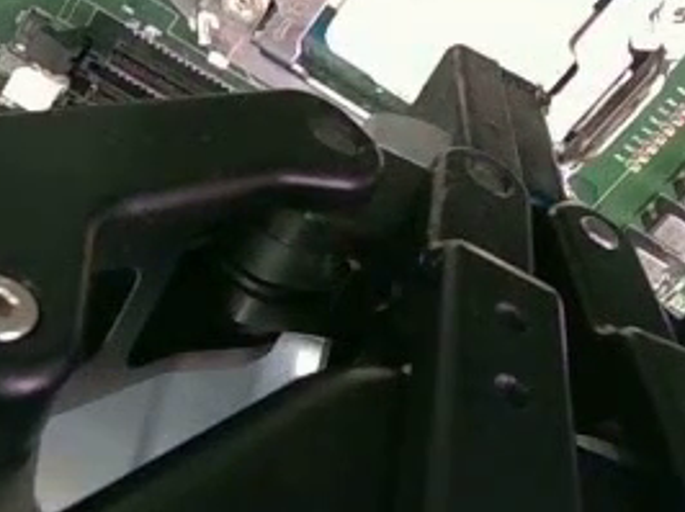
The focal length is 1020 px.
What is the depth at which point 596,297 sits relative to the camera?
0.114m

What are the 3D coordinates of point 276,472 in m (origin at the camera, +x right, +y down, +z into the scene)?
(-0.005, 0.016, 0.078)

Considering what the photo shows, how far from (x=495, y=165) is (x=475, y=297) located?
3.7cm

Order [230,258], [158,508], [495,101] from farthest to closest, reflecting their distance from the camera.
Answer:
[495,101], [230,258], [158,508]

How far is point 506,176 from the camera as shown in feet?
0.419

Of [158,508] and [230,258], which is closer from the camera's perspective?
[158,508]

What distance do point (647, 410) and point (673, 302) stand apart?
0.153 meters

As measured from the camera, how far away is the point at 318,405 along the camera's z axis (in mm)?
86

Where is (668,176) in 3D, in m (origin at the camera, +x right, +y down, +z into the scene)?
(0.071, -0.017, 0.219)

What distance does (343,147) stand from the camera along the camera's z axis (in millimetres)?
115

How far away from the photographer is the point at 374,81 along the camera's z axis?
0.660 ft

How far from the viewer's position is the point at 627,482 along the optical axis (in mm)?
93

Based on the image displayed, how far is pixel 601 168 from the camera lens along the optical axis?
0.718ft

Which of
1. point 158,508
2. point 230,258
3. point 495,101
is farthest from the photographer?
point 495,101

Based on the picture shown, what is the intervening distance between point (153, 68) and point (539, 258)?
0.108 m

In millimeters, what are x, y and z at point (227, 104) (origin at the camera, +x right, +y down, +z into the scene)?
(-12, -16, 110)

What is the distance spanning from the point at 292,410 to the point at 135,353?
27 mm

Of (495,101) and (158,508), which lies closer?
(158,508)

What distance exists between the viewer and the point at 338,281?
11.6 centimetres

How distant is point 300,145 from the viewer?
11.0 centimetres

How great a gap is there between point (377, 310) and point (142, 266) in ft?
0.092
